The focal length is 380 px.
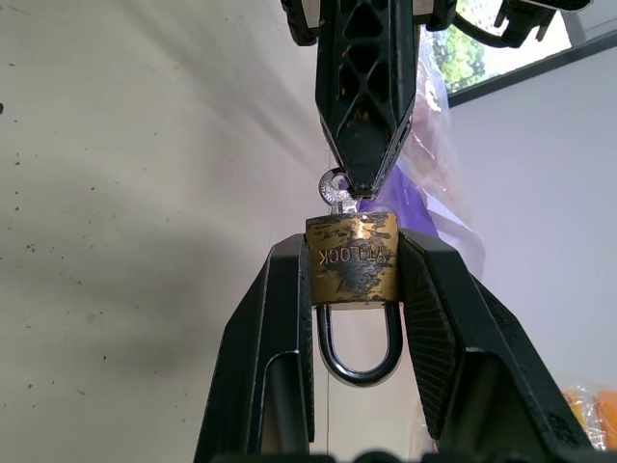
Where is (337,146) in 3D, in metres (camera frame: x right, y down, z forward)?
(0.009, -0.023, 0.105)

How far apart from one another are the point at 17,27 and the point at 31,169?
0.205 feet

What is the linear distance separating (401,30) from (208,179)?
0.153 metres

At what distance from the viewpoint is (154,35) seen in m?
0.223

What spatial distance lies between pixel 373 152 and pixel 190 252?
129 millimetres

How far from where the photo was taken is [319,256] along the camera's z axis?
0.094m

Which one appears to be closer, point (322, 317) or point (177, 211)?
point (322, 317)

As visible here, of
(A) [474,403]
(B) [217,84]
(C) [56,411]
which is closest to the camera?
(A) [474,403]

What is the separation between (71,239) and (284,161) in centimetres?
19.0

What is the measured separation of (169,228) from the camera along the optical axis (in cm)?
19.3

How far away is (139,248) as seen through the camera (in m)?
0.175

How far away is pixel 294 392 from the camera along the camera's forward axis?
0.207 ft

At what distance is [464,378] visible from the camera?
0.061 meters

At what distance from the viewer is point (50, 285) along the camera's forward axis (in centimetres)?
14.0

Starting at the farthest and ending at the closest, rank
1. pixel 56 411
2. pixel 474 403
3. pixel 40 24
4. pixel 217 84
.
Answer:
pixel 217 84 > pixel 40 24 > pixel 56 411 > pixel 474 403

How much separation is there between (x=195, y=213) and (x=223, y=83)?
4.34 inches

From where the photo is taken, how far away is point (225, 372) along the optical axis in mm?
60

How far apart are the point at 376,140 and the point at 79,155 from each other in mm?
130

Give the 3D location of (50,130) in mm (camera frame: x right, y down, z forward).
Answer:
(-104, -41, 155)

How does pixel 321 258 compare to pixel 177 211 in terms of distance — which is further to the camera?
pixel 177 211

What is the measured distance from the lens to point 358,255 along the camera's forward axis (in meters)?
0.092

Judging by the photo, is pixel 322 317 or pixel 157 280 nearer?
pixel 322 317

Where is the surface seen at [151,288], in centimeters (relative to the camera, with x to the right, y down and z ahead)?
(-7.0, 2.7, 17.5)
